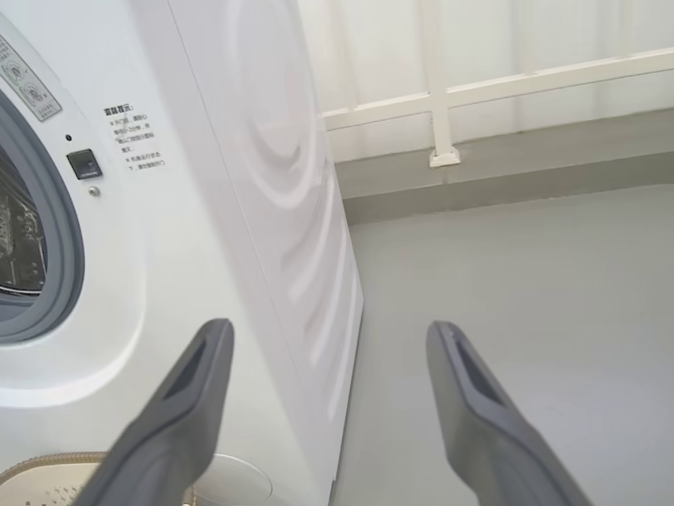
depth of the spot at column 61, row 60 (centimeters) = 29.0
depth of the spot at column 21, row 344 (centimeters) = 46.9
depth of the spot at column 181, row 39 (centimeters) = 31.5
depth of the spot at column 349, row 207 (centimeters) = 107.0
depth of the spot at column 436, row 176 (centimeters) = 106.0
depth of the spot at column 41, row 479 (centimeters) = 52.7
